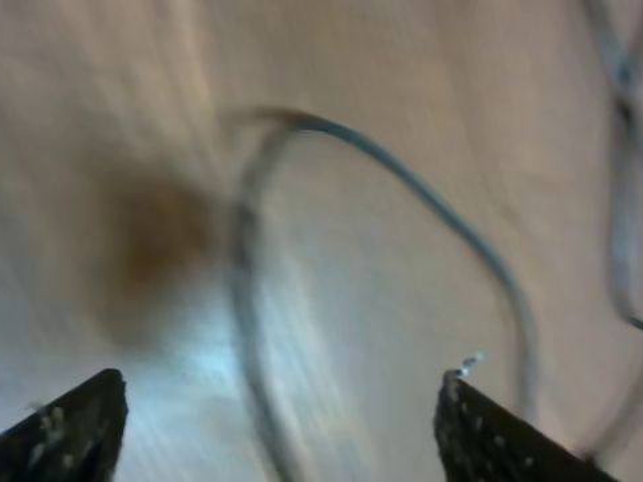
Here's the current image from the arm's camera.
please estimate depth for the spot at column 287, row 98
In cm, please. The spot at column 287, row 98 sits about 15.2 cm away.
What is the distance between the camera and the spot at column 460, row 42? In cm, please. Looks like 19.0 cm.
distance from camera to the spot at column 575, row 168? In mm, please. I'd estimate 240 mm.
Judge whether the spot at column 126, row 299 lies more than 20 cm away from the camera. no
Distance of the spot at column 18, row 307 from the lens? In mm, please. Maybe 115 mm.
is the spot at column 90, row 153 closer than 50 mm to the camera no
